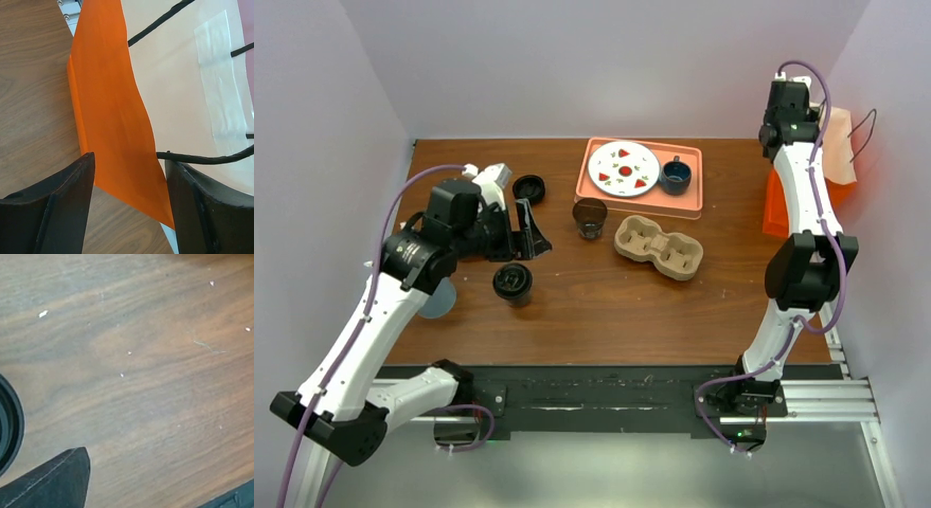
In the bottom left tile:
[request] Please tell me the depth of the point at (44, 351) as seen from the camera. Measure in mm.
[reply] around 405 mm
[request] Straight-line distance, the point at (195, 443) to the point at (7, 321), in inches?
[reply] around 8.4 in
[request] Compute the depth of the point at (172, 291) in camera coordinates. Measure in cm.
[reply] around 44.2 cm
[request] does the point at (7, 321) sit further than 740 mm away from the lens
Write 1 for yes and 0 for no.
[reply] 0
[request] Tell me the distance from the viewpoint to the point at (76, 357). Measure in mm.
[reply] around 414 mm
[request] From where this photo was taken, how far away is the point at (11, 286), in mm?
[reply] around 397 mm
